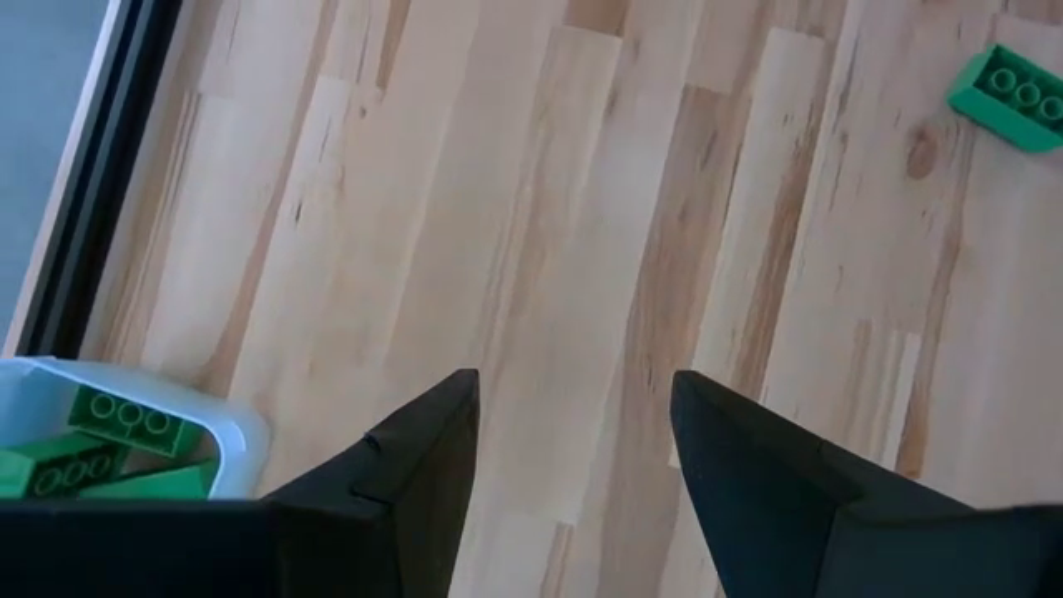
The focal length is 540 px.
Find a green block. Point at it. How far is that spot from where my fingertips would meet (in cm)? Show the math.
Where the fingertips would meet: pixel (584, 398), depth ≈ 11.0 cm
Green block: pixel (112, 417), depth ≈ 30.5 cm
Forward = object depth - fingertip depth = 30.5 - 11.0 = 19.5 cm
Right of the fingertips ≈ -25.2 cm
Down from the fingertips ≈ 4.6 cm
Distance = sqrt(forward^2 + right^2 + down^2) = sqrt(19.5^2 + (-25.2)^2 + 4.6^2) = 32.2 cm
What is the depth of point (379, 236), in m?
0.33
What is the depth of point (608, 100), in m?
0.33
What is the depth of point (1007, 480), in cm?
31.8
